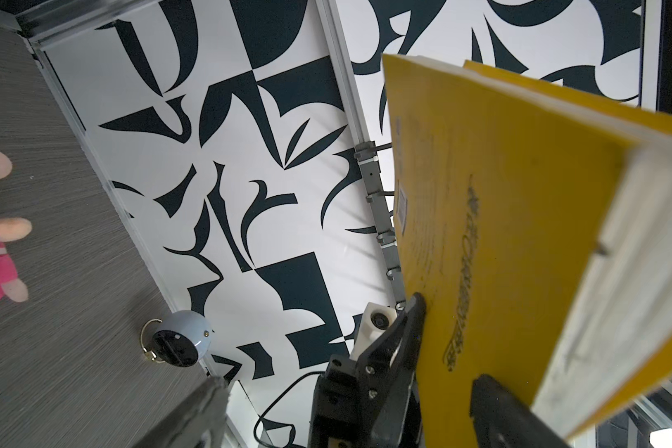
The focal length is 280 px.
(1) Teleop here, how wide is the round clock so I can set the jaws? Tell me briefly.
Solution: I'd put it at 12.3 centimetres.
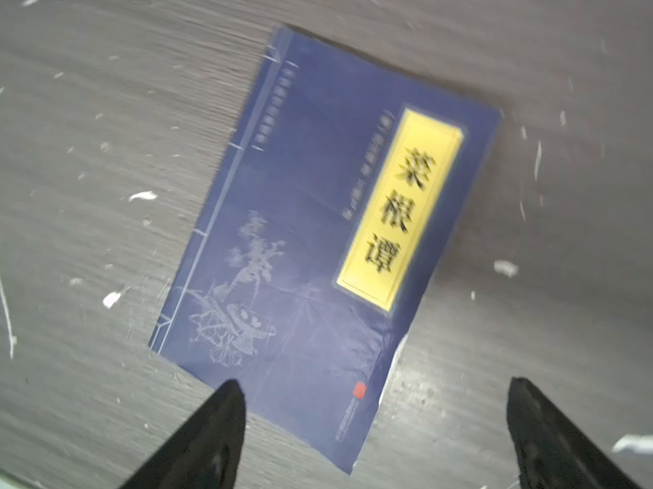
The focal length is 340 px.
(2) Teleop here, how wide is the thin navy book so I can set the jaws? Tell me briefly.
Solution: I'd put it at 12.4 centimetres.
